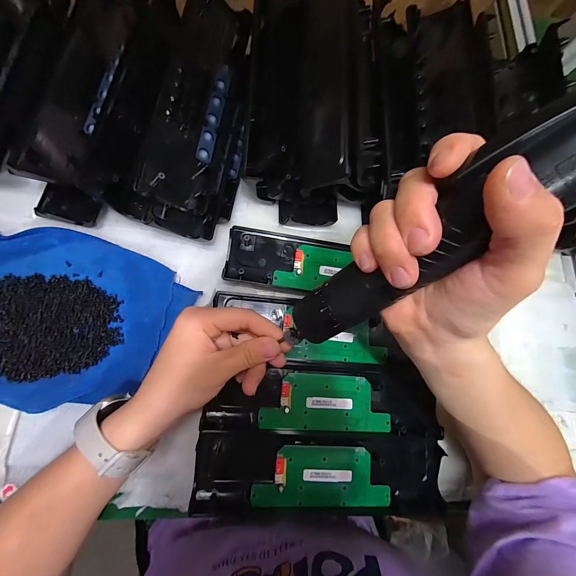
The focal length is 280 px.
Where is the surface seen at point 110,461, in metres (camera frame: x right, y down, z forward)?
(-0.127, 0.124, 0.203)

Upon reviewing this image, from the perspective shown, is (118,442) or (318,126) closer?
(118,442)

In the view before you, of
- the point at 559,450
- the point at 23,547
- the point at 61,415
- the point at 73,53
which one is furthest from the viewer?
the point at 73,53

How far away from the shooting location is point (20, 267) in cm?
28.5

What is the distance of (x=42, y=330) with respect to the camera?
0.270m

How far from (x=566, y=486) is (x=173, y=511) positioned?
0.335 meters

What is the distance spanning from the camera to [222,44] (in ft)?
1.053

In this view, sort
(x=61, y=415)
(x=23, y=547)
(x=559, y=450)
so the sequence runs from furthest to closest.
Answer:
(x=61, y=415) > (x=559, y=450) > (x=23, y=547)

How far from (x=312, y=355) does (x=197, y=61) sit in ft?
1.109

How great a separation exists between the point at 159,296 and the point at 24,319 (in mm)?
122

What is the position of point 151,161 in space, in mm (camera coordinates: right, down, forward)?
(-134, -125, 282)

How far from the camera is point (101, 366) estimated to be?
275mm

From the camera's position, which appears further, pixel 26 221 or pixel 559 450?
pixel 26 221

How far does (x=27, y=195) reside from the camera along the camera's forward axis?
1.023ft

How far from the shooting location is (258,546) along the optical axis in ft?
0.816

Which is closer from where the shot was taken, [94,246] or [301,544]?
[301,544]

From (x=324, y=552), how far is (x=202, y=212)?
1.062 ft

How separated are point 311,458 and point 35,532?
8.61 inches

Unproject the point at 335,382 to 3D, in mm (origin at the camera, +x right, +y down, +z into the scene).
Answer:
(50, 100, 302)

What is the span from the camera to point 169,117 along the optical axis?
29.1 centimetres

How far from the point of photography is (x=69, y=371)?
27.1 cm

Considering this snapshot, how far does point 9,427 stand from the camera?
25.7 centimetres

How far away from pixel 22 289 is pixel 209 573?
0.304 metres
